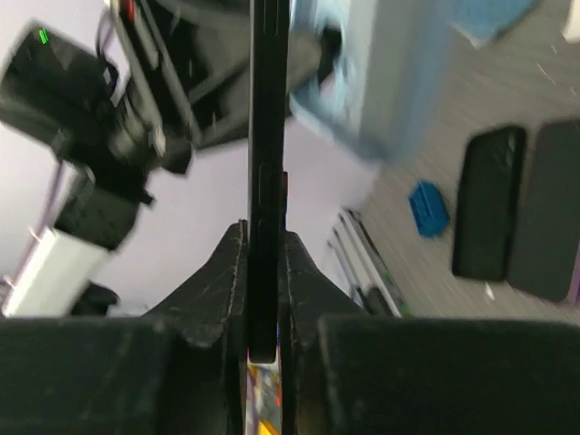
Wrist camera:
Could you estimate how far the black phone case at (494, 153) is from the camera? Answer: The black phone case at (494, 153) lies at roughly 17.8 inches from the camera.
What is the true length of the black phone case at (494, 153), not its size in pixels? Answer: The span of the black phone case at (494, 153) along its longest direction is 5.9 inches.
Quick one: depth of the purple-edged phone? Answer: Seen from the camera, the purple-edged phone lies at a depth of 14.2 inches.
